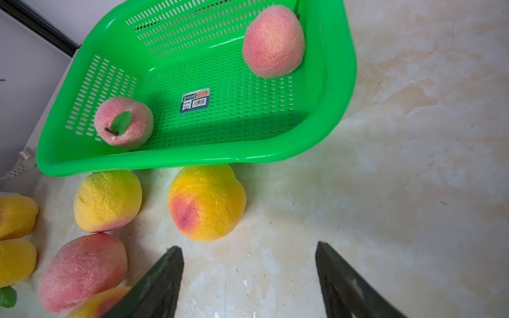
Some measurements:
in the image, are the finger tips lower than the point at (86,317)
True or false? False
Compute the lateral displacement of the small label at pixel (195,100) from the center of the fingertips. Left by 9.2cm
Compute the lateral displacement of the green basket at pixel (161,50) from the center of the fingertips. Left by 16.7cm
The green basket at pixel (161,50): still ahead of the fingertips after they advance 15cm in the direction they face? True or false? True
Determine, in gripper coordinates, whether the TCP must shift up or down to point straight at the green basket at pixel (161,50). Up
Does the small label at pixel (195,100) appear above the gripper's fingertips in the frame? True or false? True
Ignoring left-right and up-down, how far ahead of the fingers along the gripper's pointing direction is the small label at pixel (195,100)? 24.1cm
